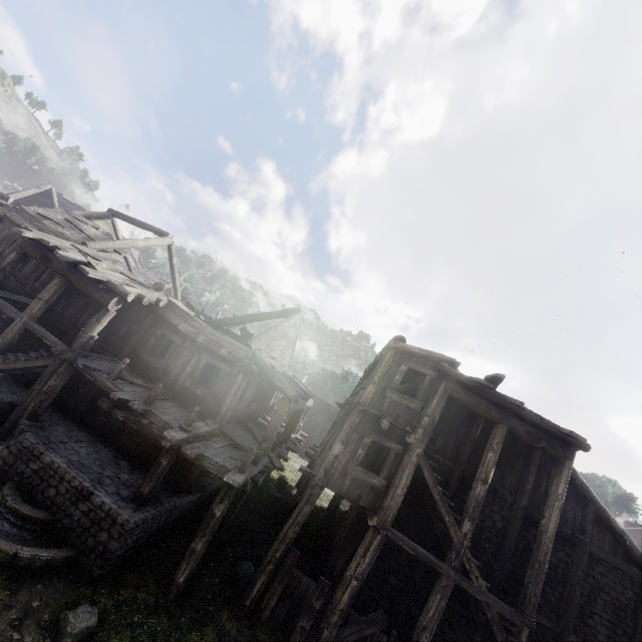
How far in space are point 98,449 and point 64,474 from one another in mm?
2426

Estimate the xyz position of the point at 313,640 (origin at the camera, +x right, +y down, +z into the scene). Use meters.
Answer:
(-0.21, 9.00, 9.05)

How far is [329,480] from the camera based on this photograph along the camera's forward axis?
10398mm

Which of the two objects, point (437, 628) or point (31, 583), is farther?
point (437, 628)

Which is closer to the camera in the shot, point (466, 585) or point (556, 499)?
point (466, 585)

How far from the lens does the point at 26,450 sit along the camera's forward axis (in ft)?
30.0

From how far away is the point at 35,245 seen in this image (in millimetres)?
12031

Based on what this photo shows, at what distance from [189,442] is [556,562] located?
1352 centimetres

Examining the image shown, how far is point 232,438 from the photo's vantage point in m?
11.9

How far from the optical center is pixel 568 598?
36.3 feet

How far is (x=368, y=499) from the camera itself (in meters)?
10.3

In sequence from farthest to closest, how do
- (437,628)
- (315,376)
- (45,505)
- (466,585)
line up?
1. (315,376)
2. (437,628)
3. (466,585)
4. (45,505)

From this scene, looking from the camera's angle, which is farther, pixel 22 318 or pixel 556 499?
pixel 22 318

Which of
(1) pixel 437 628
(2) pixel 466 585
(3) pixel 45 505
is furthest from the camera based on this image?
(1) pixel 437 628

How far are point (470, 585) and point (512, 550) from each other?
129 inches

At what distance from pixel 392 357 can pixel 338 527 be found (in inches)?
320

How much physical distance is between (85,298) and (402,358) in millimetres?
13408

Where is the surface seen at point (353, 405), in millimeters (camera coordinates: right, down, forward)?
(1106, 2876, 10891)

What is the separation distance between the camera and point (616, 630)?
10.9 m

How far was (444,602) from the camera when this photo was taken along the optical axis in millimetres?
9297

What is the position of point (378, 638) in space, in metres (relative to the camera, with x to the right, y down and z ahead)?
(1.63, 8.99, 9.09)

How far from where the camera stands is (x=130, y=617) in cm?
781

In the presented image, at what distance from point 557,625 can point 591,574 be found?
2133 mm
